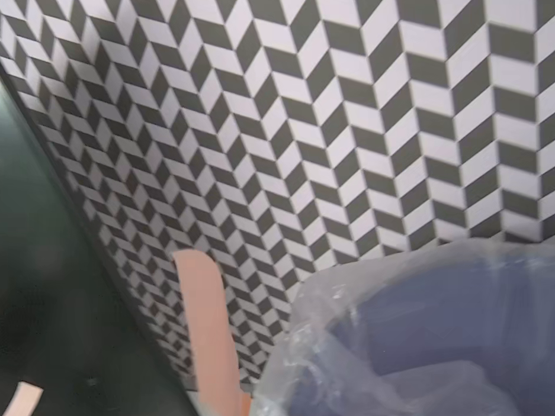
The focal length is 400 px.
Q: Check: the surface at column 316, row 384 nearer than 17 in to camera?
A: Yes
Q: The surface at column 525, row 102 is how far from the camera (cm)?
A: 32.5 cm
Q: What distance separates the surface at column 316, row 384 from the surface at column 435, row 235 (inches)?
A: 8.2 in
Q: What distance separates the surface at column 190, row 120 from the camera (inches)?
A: 15.4 in
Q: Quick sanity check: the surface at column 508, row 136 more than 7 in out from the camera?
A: Yes
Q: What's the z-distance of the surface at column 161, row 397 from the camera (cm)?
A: 29.1 cm
